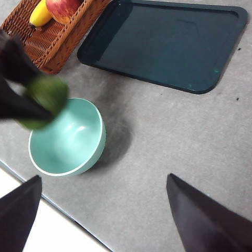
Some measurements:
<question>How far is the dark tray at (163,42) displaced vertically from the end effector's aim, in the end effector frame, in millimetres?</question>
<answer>57 millimetres up.</answer>
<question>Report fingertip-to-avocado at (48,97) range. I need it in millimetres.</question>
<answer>163 millimetres.</answer>
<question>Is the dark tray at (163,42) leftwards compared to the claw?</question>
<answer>No.</answer>
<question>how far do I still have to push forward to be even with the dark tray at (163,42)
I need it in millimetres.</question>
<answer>322 millimetres.</answer>
